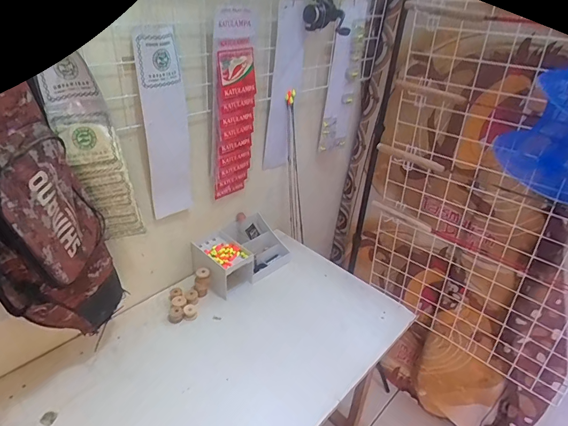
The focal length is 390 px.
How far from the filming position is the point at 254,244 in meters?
1.085

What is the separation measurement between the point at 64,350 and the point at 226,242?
0.428m

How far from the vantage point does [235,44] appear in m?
0.796

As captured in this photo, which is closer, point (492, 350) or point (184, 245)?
point (184, 245)

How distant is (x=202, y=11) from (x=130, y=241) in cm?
49.8

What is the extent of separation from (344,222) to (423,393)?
26.41 inches

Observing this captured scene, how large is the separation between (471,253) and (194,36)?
893 mm

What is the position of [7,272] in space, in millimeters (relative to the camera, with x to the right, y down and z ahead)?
(-388, 84, 542)

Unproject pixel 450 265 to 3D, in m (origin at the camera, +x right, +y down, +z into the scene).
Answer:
(0.477, 0.151, 1.107)

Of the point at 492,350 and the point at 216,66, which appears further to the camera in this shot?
the point at 492,350

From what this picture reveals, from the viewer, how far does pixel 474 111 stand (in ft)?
2.947

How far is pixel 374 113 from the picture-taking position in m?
1.175

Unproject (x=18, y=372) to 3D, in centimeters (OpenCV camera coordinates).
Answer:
(-51.9, 31.1, 75.6)

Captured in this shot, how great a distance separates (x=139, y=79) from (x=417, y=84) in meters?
0.626

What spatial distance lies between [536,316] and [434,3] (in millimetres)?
812

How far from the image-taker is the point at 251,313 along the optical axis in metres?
0.963

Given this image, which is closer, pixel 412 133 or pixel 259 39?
pixel 259 39

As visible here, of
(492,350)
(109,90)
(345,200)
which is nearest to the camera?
(109,90)

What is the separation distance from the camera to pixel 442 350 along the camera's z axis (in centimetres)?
129.3

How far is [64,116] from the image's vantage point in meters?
0.630

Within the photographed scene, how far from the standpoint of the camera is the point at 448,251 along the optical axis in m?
1.109

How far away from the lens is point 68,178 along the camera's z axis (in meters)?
0.587

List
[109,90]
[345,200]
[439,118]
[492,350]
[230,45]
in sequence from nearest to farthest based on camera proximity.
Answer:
[109,90] < [230,45] < [439,118] < [492,350] < [345,200]
